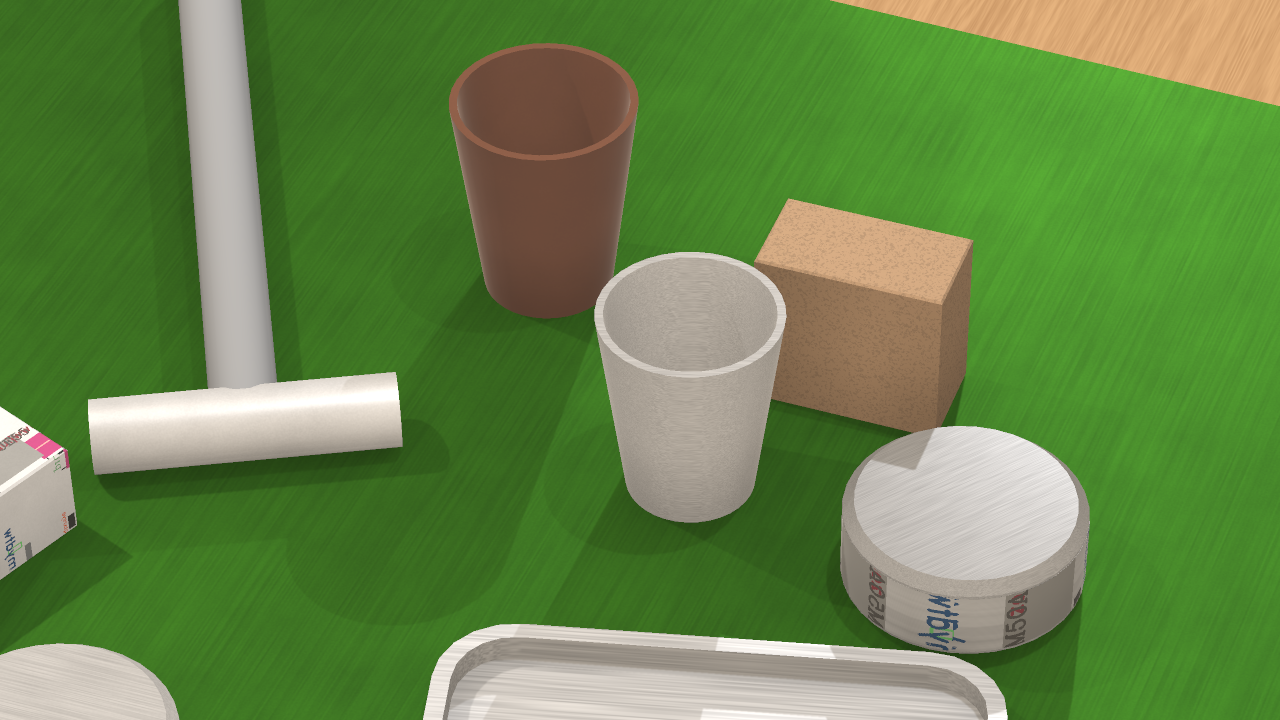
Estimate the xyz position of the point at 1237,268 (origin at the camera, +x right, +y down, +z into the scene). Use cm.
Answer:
(22.5, -3.4, 161.4)

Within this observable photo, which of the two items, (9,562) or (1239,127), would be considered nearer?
(9,562)

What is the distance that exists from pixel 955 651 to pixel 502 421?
7.86 inches

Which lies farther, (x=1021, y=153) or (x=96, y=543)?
(x=1021, y=153)

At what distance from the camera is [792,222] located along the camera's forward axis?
153.5cm

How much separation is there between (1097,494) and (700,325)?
0.503 feet

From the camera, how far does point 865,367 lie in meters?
1.53

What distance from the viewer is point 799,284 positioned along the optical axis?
59.83 inches

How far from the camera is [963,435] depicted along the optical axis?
149.4 centimetres

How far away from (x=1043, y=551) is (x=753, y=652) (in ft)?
0.34

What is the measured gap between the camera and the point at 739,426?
4.862 feet

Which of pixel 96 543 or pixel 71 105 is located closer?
pixel 96 543

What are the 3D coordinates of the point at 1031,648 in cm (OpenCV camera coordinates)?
(13.4, 9.9, 146.5)

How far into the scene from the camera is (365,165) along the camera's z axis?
166.5 centimetres

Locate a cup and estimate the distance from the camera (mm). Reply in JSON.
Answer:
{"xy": [545, 171], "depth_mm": 1537}

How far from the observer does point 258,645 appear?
146.9 centimetres

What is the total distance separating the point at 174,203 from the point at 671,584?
0.930 feet

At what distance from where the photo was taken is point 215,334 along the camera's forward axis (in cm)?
155.6
